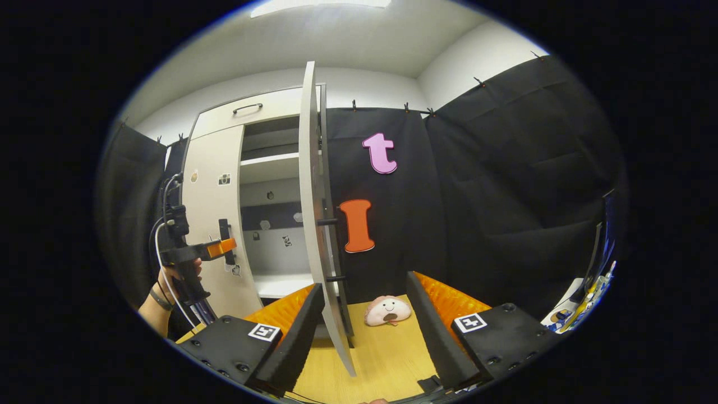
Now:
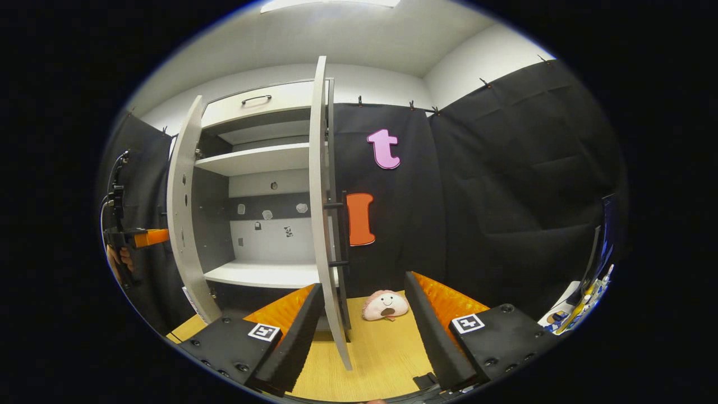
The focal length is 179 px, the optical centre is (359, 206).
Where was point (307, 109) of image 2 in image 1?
[298, 117]
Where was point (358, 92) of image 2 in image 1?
[352, 96]
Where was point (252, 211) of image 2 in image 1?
[250, 222]
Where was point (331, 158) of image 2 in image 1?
[325, 166]
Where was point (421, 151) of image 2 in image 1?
[418, 154]
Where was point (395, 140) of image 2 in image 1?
[390, 144]
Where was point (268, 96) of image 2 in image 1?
[259, 105]
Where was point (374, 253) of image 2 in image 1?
[374, 259]
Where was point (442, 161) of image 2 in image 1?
[439, 164]
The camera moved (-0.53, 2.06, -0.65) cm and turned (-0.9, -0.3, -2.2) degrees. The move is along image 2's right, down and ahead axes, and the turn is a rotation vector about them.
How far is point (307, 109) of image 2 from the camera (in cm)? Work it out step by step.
Match in image 1: (298, 117)
Lens distortion: too large to triangulate
Estimated depth ~ 48.1 cm
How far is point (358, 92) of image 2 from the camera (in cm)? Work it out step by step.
Match in image 1: (352, 96)
Lens distortion: too large to triangulate
Estimated depth ~ 146.2 cm
